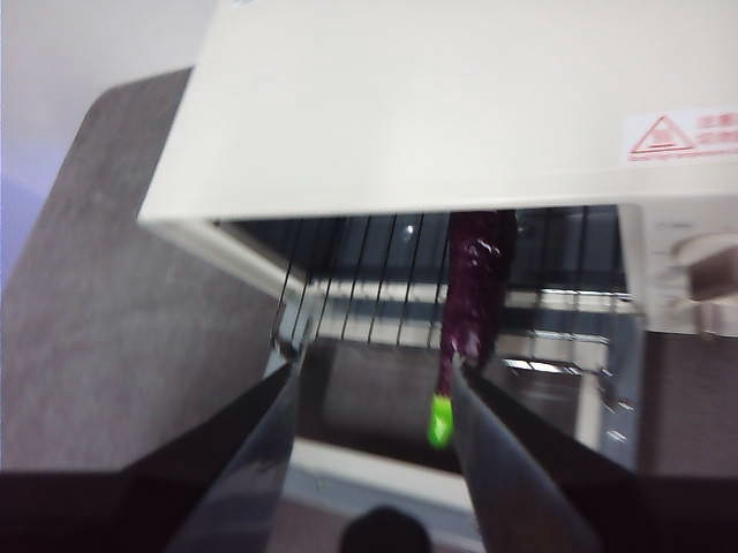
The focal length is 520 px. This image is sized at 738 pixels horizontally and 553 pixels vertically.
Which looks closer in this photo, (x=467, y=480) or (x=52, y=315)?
(x=467, y=480)

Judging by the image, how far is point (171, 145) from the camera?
13.87 inches

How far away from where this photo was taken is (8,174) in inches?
40.79

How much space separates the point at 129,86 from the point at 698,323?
0.853 metres

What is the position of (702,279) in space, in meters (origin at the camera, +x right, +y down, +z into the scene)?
(0.143, 0.002, 0.231)

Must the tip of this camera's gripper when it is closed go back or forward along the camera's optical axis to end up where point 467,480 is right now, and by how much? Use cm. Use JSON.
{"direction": "back", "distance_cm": 1.8}

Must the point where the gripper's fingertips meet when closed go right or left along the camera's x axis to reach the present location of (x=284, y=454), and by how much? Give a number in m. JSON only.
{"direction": "left", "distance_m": 0.021}

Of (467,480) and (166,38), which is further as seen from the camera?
(166,38)

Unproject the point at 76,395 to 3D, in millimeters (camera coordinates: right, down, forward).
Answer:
(-347, 139, 601)

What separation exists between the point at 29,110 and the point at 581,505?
1149mm

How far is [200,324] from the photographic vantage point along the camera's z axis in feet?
1.838

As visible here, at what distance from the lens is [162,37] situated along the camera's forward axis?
72.3cm

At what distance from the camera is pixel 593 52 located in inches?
8.92

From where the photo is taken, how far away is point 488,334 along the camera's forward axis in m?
0.311

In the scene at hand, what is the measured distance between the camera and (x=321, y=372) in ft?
1.544

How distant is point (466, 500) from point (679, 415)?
0.150m

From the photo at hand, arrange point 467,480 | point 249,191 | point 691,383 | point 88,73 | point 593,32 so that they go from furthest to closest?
1. point 88,73
2. point 691,383
3. point 249,191
4. point 593,32
5. point 467,480

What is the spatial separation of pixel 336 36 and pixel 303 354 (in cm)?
27.2

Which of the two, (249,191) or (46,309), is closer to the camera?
(249,191)

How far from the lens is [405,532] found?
0.367 m

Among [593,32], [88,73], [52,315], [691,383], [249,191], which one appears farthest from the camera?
[88,73]

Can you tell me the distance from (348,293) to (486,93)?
0.739ft

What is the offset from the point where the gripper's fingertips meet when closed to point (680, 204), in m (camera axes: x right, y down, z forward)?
(0.115, -0.053, 0.064)

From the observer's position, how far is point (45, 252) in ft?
2.456

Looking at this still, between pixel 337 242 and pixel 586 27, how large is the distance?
11.10 inches

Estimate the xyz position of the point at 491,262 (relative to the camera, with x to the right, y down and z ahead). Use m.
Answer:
(0.068, -0.008, 0.312)

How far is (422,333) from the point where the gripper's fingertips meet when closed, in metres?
0.285
